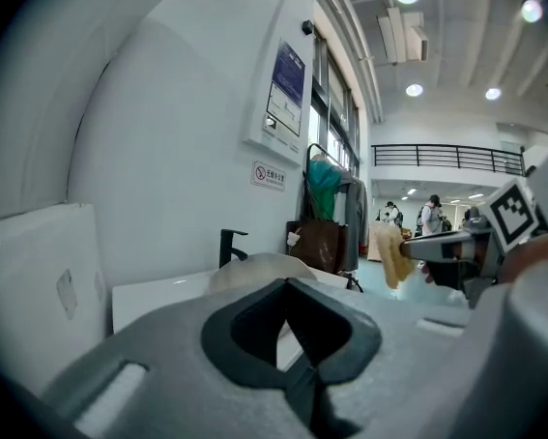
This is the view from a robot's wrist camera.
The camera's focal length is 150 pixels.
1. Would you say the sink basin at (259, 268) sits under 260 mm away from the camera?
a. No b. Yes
a
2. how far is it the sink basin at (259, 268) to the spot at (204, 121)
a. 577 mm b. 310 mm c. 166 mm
a
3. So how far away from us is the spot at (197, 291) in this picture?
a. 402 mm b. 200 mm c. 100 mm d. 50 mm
a
